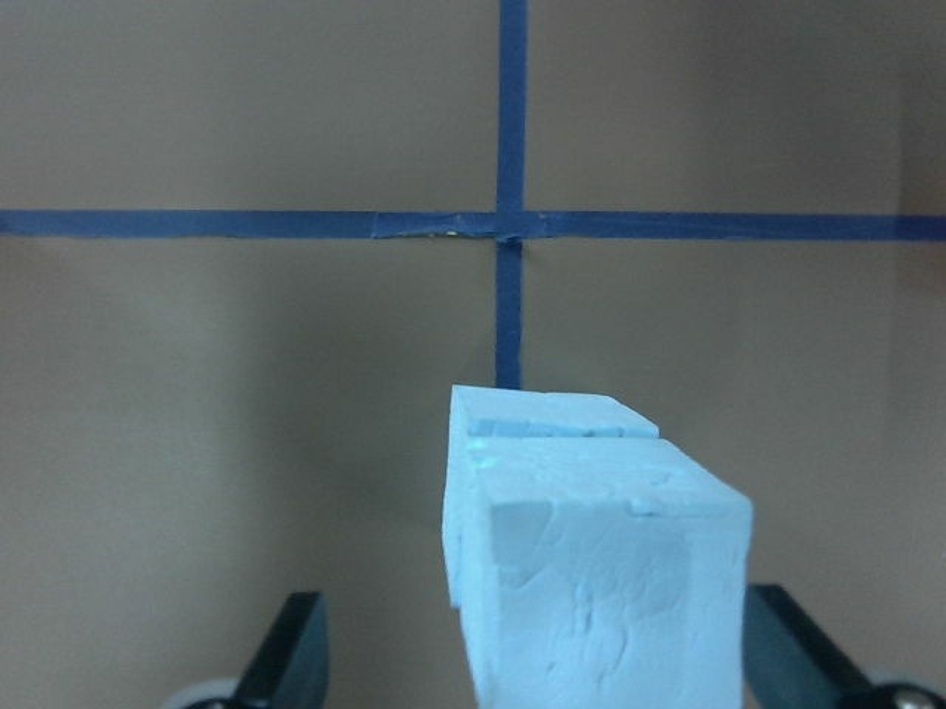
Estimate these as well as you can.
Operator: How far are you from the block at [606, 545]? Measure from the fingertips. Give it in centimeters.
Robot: 2.7
